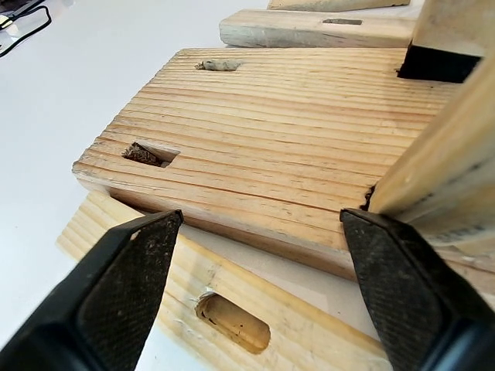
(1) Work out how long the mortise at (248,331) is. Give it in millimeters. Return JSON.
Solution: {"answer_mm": 34}
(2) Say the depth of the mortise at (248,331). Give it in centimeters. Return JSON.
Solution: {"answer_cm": 9.7}
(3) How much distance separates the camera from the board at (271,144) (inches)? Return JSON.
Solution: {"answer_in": 5.1}
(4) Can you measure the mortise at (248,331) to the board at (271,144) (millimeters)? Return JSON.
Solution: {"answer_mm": 91}
